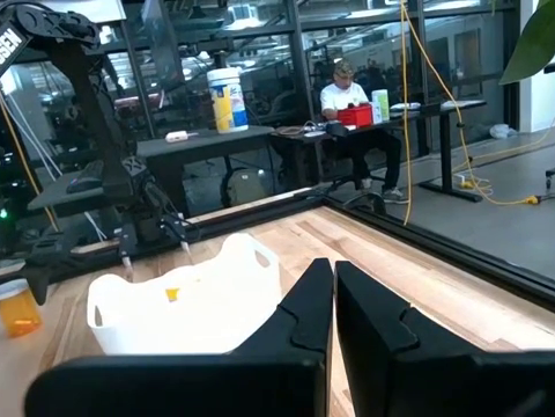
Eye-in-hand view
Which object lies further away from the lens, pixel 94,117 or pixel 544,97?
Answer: Pixel 544,97
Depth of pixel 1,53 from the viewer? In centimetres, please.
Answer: 49.6cm
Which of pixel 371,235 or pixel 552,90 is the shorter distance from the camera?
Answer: Pixel 371,235
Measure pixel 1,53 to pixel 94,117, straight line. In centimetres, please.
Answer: 16.0cm
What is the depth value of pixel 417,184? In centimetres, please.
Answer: 345.0cm
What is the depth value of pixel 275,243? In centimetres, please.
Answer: 68.0cm
